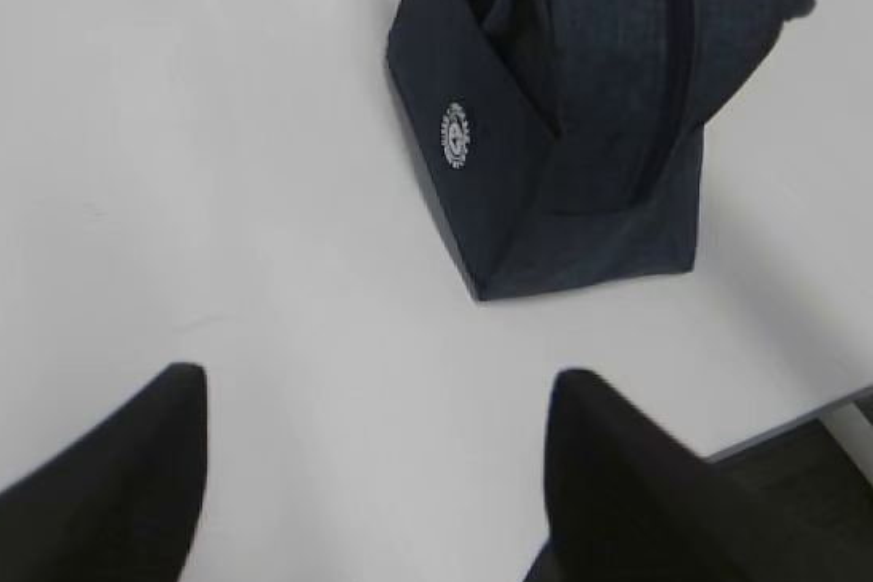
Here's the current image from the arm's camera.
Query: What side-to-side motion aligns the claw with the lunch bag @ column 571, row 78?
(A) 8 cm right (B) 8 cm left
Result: A
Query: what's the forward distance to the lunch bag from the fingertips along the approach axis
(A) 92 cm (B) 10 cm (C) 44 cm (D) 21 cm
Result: D
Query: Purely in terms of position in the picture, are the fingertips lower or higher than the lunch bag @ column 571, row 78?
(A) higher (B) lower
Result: B
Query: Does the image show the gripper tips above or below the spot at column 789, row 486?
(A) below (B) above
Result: B
